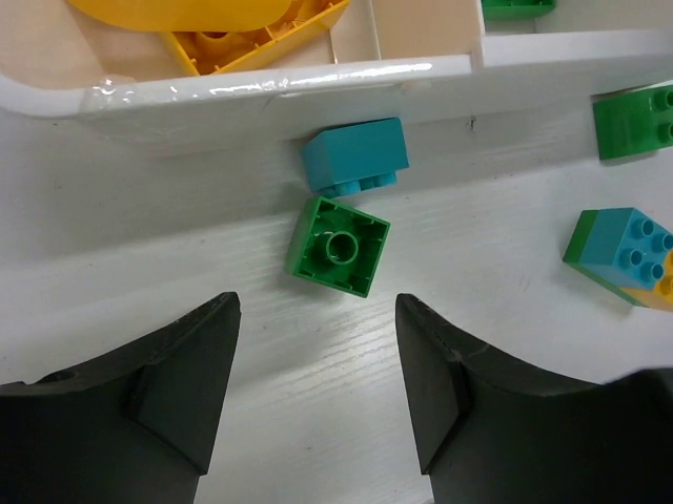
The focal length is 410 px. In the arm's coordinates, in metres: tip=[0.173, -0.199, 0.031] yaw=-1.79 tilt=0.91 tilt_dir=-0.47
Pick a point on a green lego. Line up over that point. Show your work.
Green lego: pixel (340, 240)
Where the gripper would land: (306, 295)
Offset right in the picture ≈ 0.010 m
Offset up in the picture ≈ 0.023 m
Picture right, in the arm's axes = (cos(yaw), sin(yaw)) = (cos(-1.79), sin(-1.79)) = (-0.217, -0.976)
Picture up, in the arm's axes = (-sin(yaw), cos(yaw)) = (0.976, -0.217)
Move = offset right × picture right + offset up × picture up = 0.010 × (-0.217, -0.976) + 0.023 × (0.976, -0.217) = (0.020, -0.015) m
Goal = tip + move = (0.173, -0.199) + (0.020, -0.015) = (0.193, -0.214) m
Distance to move = √(0.020² + (-0.015)²) = 0.025 m
Lined up to begin with (within 0.02 m)? 0.025 ≥ 0.02, so no
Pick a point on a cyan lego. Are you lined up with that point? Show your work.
Cyan lego: pixel (349, 160)
Where the gripper would land: (306, 295)
Offset right in the picture ≈ 0.009 m
Offset up in the picture ≈ 0.051 m
Picture right, in the arm's axes = (cos(yaw), sin(yaw)) = (cos(-1.79), sin(-1.79)) = (-0.217, -0.976)
Picture up, in the arm's axes = (-sin(yaw), cos(yaw)) = (0.976, -0.217)
Move = offset right × picture right + offset up × picture up = 0.009 × (-0.217, -0.976) + 0.051 × (0.976, -0.217) = (0.048, -0.020) m
Goal = tip + move = (0.173, -0.199) + (0.048, -0.020) = (0.221, -0.219) m
Distance to move = √(0.048² + (-0.020)²) = 0.052 m
Lined up (within 0.02 m)? 0.052 ≥ 0.02, so no
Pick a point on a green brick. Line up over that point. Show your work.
Green brick: pixel (583, 230)
Where the gripper would land: (306, 295)
Offset right in the picture ≈ 0.149 m
Offset up in the picture ≈ 0.028 m
Picture right, in the arm's axes = (cos(yaw), sin(yaw)) = (cos(-1.79), sin(-1.79)) = (-0.217, -0.976)
Picture up, in the arm's axes = (-sin(yaw), cos(yaw)) = (0.976, -0.217)
Move = offset right × picture right + offset up × picture up = 0.149 × (-0.217, -0.976) + 0.028 × (0.976, -0.217) = (-0.005, -0.151) m
Goal = tip + move = (0.173, -0.199) + (-0.005, -0.151) = (0.168, -0.350) m
Distance to move = √((-0.005)² + (-0.151)²) = 0.151 m
Lined up to begin with (within 0.02 m)? 0.151 ≥ 0.02, so no
